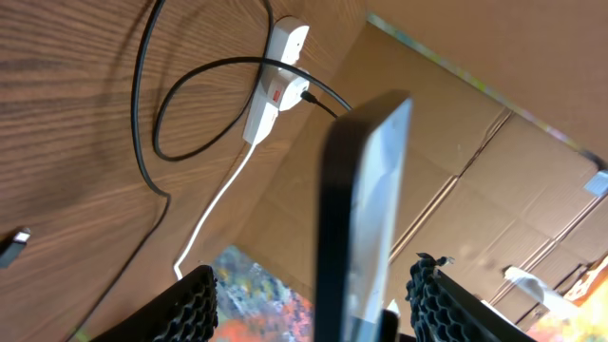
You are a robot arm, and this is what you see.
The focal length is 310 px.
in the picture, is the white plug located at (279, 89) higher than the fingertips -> Yes.
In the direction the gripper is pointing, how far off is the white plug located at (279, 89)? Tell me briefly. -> Something like 34.2 centimeters.
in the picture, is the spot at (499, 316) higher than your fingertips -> No.
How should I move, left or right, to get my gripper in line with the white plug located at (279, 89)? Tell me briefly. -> Left, no doubt.
